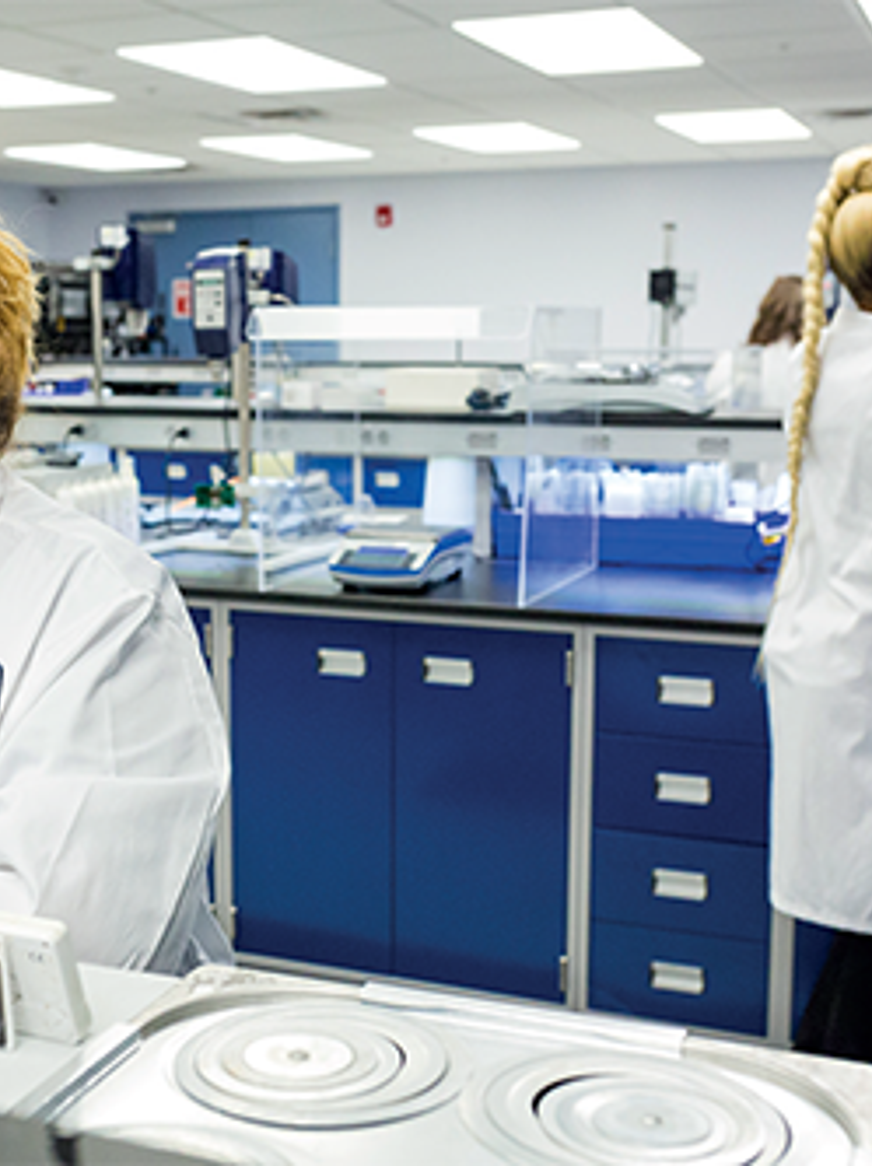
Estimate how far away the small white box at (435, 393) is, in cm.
340.8
